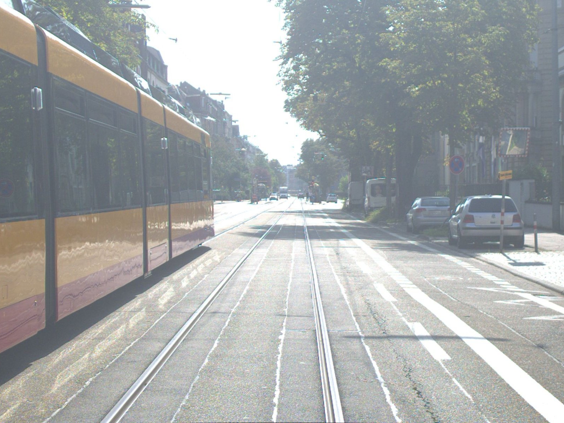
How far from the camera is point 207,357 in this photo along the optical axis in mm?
10849

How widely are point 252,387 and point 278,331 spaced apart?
3.62 m

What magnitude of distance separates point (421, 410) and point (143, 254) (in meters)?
8.21

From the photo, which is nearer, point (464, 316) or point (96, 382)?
point (96, 382)

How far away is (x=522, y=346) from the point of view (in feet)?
39.2

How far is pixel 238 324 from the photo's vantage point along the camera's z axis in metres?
13.4

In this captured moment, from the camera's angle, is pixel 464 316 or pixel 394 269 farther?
pixel 394 269

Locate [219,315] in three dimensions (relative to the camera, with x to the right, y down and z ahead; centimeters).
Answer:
(-75, 123, 1442)

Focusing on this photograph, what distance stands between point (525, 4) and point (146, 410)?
52.0 m

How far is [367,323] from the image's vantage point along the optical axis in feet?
45.2

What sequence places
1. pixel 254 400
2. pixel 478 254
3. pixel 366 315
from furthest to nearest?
pixel 478 254
pixel 366 315
pixel 254 400

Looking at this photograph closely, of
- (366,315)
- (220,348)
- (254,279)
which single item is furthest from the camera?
(254,279)

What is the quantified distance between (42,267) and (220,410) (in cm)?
255

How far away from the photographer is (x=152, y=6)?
44.9 metres

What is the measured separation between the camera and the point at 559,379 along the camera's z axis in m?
10.0

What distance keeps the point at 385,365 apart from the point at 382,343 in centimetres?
140

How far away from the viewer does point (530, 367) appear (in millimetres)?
10519

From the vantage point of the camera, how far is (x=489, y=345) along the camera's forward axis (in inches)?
466

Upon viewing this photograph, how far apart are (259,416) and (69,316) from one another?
3884mm

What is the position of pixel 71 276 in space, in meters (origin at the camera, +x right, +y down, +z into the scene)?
(-1.99, 0.61, 11.42)

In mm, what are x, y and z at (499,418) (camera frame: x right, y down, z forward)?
(1448, 1371, 8061)

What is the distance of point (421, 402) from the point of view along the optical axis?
858 cm

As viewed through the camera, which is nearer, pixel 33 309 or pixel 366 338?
pixel 33 309
